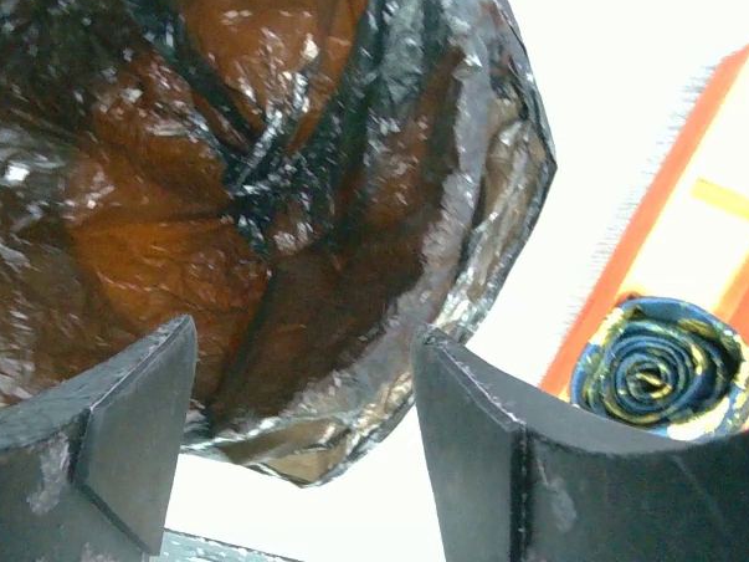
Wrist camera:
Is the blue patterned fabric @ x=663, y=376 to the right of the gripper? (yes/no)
Yes
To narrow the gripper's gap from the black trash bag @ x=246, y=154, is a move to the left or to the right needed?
left
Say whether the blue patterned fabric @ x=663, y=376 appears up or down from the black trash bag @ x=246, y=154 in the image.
down
